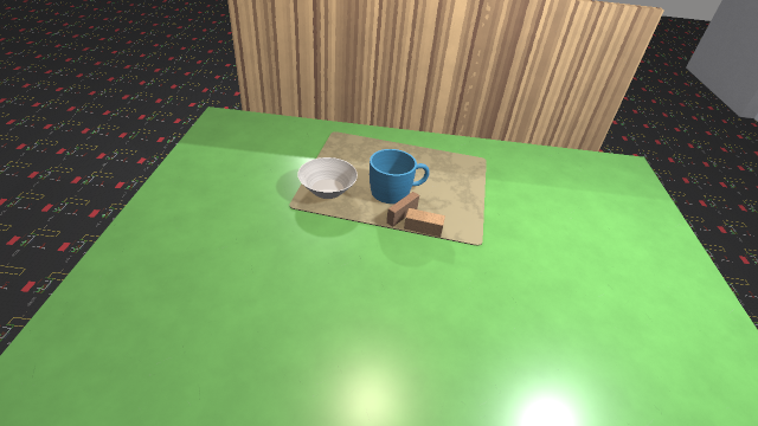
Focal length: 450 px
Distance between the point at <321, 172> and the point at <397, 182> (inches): 7
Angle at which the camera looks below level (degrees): 40
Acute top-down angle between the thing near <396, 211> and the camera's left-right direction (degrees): 49
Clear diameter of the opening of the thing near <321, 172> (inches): 4
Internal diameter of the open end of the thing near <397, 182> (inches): 3
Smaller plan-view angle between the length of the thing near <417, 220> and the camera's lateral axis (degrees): 14
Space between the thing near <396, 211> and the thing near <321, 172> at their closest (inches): 4
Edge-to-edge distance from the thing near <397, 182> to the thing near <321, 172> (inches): 1
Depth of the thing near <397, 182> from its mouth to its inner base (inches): 3
